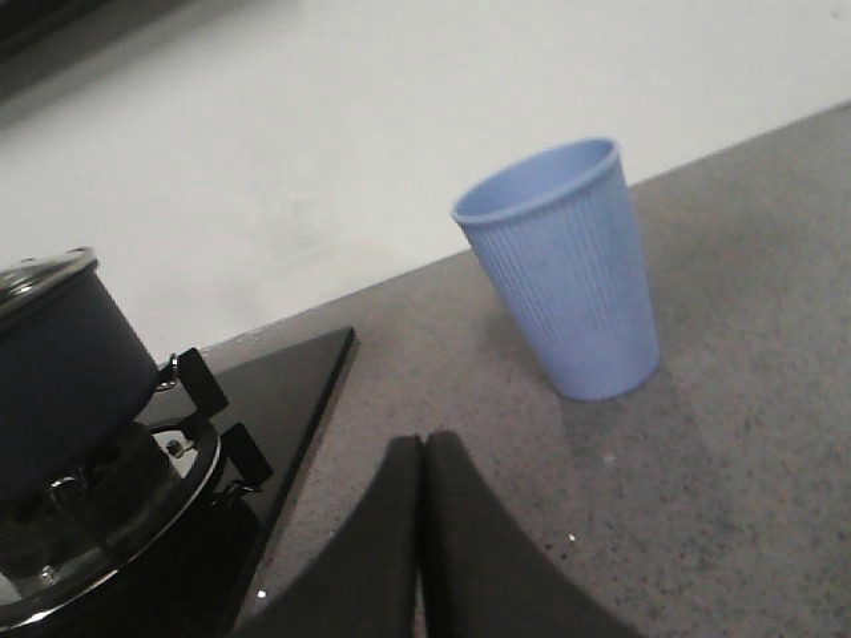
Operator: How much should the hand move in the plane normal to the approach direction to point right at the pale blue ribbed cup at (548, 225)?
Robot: Roughly 2.0 inches right and 0.3 inches up.
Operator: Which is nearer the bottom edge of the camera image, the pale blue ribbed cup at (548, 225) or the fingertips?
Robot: The fingertips are nearer the bottom of the camera image than the pale blue ribbed cup at (548, 225).
